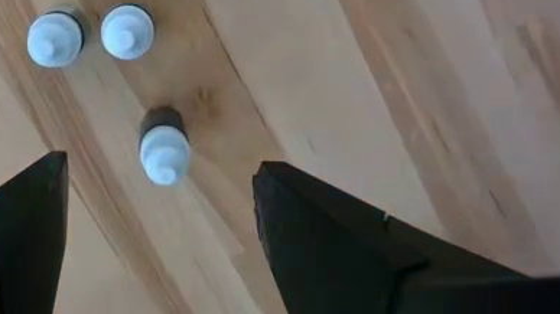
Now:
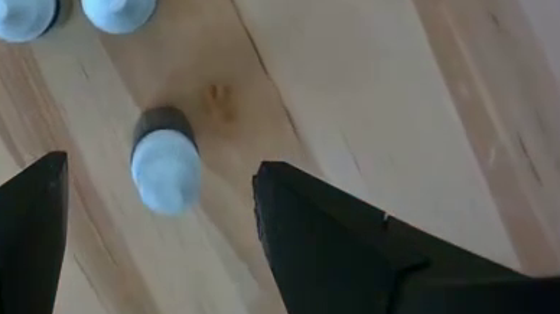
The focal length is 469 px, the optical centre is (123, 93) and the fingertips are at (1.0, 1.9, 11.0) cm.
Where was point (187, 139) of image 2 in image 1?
[180, 132]
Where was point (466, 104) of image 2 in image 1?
[392, 97]
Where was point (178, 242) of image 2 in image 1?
[175, 209]
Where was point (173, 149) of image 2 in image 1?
[170, 139]
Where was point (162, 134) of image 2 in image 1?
[161, 129]
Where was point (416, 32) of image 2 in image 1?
[351, 44]
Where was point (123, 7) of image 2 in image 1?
[132, 46]
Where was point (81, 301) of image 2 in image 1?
[100, 257]
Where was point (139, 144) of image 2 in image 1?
[144, 137]
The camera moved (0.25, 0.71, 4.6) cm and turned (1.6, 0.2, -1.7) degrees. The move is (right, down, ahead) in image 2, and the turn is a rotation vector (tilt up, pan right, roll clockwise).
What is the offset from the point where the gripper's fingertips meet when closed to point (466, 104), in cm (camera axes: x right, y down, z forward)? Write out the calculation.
Match in image 1: (392, 97)
Lens distortion: small
With the camera's turn undone = (392, 97) rotated by (-1.6, -0.2, 1.7) degrees = (390, 118)
Shift in x = 390 - 466 = -76 px
Pixels from centre = 390 - 123 = 267 px
Depth = (focal length · move right - pixels from centre · move ahead) / shift = (469 · 0.25 - 267 · 4.6) / (-76) = (117.25 - 1228.2) / (-76) = -1110.95 / (-76) = 14.6 cm
Right of the camera = (x - centre x) · depth / focal length = (466 - 123) · 14.6 / 469 = 10.7 cm
Down from the camera = (y - centre y) · depth / focal length = (104 - 93) · 14.6 / 469 = 0.3 cm
Offset = (right, down, depth) - fingertips = (10.7, 0.3, 14.6) - (1.0, 1.9, 11.0) = (9.7, -1.6, 3.6) cm
If I closed now, would that point be between the fingertips? no
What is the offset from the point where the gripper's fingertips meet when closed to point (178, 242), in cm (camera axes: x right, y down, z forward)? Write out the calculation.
Match in image 1: (175, 209)
Lens distortion: small
With the camera's turn undone = (175, 209) rotated by (-1.6, -0.2, 1.7) degrees = (170, 224)
Shift in y = 224 - 242 = -18 px
Pixels from centre = 224 - 93 = 131 px
Depth = (focal length · move down - pixels from centre · move ahead) / shift = (469 · 0.71 - 131 · 4.6) / (-18) = (332.99 - 602.6) / (-18) = -269.61 / (-18) = 15.0 cm
Right of the camera = (x - centre x) · depth / focal length = (178 - 123) · 15.0 / 469 = 1.8 cm
Down from the camera = (y - centre y) · depth / focal length = (242 - 93) · 15.0 / 469 = 4.8 cm
Offset = (right, down, depth) - fingertips = (1.8, 4.8, 15.0) - (1.0, 1.9, 11.0) = (0.8, 2.9, 4.0) cm
If I closed now, would that point be between the fingertips? no
